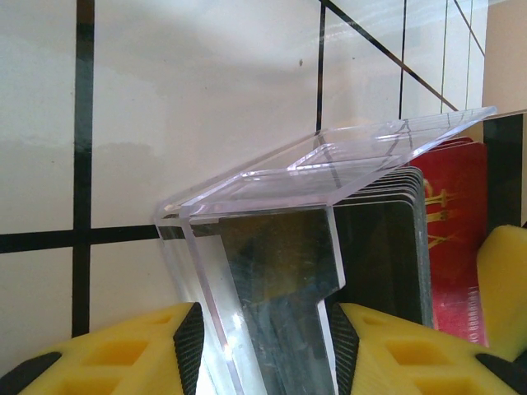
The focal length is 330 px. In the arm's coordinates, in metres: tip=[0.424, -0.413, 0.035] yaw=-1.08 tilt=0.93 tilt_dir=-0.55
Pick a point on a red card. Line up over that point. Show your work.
Red card: at (453, 214)
Spot straight below the gripper: (224, 303)
Offset right in the image ~ 0.053 m
Offset up in the image ~ 0.029 m
Image right, in the arm's axes = (cos(yaw), sin(yaw)) = (cos(-1.08), sin(-1.08)) = (0.471, -0.882)
Image up, in the arm's axes = (-sin(yaw), cos(yaw)) = (0.882, 0.471)
Move = offset right * image right + offset up * image up = 0.053 * (0.471, -0.882) + 0.029 * (0.882, 0.471) = (0.051, -0.033) m
Target = tip + move = (0.424, -0.413) + (0.051, -0.033) = (0.475, -0.446) m
Length of the move = sqrt(0.051**2 + (-0.033)**2) = 0.061 m
Lined up already (within 0.02 m)? 0.061 >= 0.02, so no
